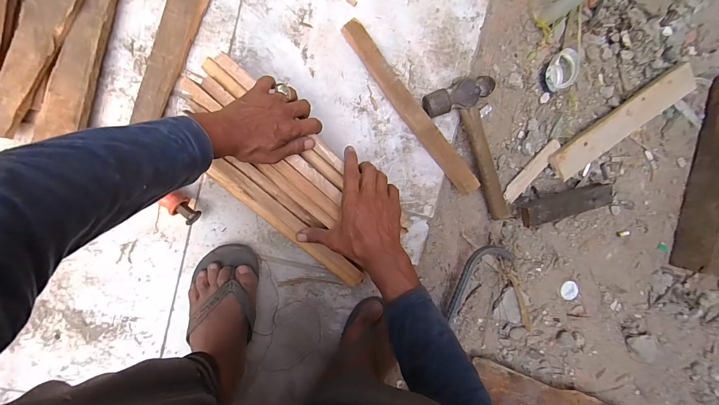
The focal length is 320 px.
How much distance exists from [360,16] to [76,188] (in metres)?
0.451

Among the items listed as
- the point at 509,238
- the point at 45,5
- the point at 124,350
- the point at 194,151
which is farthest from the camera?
the point at 509,238

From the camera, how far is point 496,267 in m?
0.624

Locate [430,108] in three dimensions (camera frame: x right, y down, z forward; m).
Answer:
(0.113, -0.149, 0.504)

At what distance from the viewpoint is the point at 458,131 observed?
564 mm

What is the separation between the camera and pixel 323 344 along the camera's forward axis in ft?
1.765

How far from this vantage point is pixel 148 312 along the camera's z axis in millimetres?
500

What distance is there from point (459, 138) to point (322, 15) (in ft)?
1.004

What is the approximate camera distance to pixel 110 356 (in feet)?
1.628

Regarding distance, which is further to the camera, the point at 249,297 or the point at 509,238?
the point at 509,238

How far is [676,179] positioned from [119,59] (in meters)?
1.077

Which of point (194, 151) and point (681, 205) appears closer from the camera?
point (194, 151)

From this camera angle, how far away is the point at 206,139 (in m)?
0.330

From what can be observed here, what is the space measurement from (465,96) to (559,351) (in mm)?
563

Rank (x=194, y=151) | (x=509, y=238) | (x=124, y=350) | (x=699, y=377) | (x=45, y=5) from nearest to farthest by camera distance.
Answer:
(x=194, y=151)
(x=45, y=5)
(x=124, y=350)
(x=509, y=238)
(x=699, y=377)

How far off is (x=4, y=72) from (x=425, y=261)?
66.6 cm

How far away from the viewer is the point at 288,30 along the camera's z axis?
497 millimetres

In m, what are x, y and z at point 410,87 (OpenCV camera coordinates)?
(0.086, -0.192, 0.529)

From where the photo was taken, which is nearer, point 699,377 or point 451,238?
point 451,238

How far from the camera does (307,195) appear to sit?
451 millimetres

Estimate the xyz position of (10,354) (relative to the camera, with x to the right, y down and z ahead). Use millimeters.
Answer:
(-525, 229, 477)

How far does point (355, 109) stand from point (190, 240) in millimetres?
335

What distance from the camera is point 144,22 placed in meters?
0.468
